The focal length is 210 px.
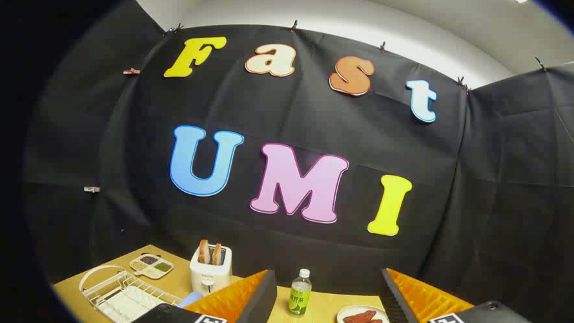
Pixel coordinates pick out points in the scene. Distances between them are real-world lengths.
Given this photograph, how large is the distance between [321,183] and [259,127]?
372mm

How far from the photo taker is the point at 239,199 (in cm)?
82.9

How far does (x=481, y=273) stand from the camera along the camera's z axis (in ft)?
1.492

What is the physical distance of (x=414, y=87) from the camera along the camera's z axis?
0.880 m

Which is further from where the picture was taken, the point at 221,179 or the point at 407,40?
the point at 407,40

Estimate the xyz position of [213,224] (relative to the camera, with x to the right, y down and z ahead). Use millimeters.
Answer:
(-320, 286, 816)

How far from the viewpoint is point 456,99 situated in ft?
2.820

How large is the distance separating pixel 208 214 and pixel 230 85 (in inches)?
25.83

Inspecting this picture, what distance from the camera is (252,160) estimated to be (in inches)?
33.58

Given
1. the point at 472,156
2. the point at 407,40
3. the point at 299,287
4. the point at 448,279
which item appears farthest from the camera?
the point at 407,40

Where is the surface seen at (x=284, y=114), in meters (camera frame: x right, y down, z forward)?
(-0.017, -0.228, 0.883)

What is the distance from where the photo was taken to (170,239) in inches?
32.16

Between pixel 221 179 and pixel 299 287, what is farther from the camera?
pixel 221 179

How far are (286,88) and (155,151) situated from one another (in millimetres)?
684

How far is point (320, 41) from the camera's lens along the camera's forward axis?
94.9 centimetres

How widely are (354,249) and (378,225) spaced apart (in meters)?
0.155

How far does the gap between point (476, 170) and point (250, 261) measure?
1.145m

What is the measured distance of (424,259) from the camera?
77.7cm

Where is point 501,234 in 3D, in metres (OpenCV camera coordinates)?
(0.827, 0.306, 0.453)

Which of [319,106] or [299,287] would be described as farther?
[319,106]

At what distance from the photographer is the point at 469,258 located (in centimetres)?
55.4

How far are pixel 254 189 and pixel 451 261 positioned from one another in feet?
3.161

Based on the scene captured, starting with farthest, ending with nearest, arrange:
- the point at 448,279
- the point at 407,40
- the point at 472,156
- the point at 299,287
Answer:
the point at 407,40
the point at 472,156
the point at 448,279
the point at 299,287
